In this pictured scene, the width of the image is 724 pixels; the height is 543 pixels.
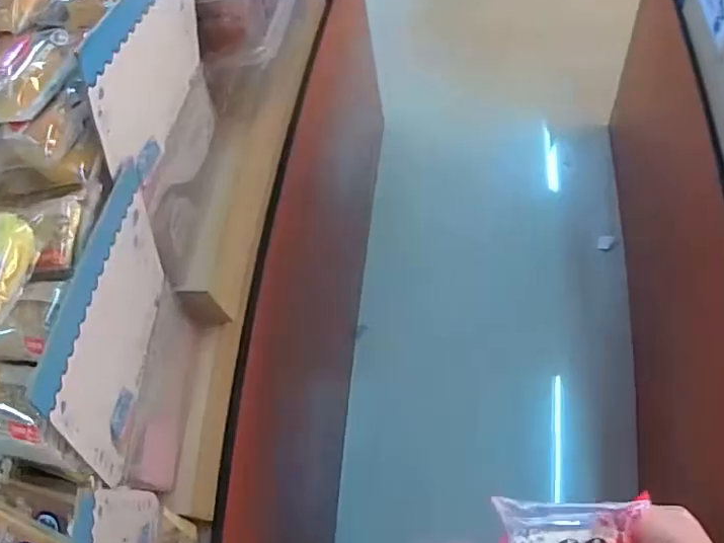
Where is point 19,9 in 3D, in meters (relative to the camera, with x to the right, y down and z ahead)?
(-0.330, -0.241, 0.483)

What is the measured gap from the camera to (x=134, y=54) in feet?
1.70

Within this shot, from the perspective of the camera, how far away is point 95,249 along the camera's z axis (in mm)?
501

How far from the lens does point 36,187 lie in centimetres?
54.5

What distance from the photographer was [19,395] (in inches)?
18.20

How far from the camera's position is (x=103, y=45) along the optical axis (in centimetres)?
46.3

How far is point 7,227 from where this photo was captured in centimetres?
45.6

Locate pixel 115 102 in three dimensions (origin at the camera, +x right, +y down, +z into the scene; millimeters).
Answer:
(-223, -148, 508)

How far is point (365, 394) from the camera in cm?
161.5

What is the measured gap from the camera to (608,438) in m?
1.54

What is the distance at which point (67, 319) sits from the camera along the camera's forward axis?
1.504 ft
